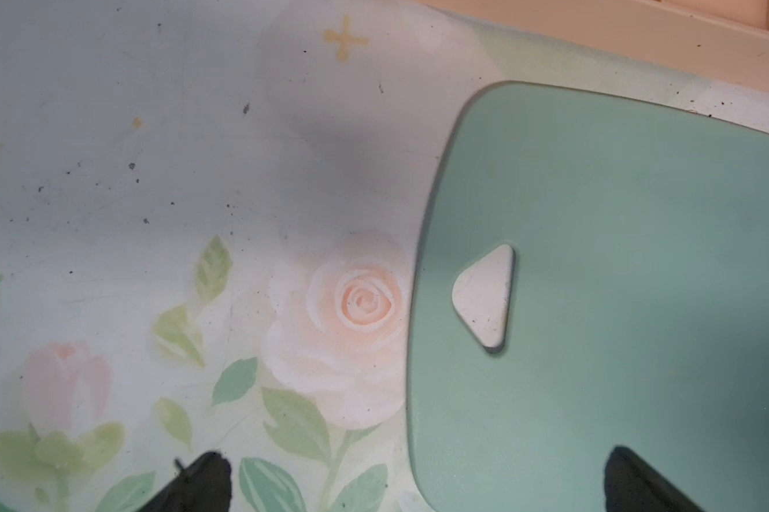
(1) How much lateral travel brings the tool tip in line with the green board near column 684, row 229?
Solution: 163 millimeters right
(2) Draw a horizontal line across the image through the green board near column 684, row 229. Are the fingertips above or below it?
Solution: Below
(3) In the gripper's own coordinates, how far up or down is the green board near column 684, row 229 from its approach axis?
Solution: 25 millimeters down
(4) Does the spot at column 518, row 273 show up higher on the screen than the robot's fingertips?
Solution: Yes
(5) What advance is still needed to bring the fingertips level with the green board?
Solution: Around 150 millimeters
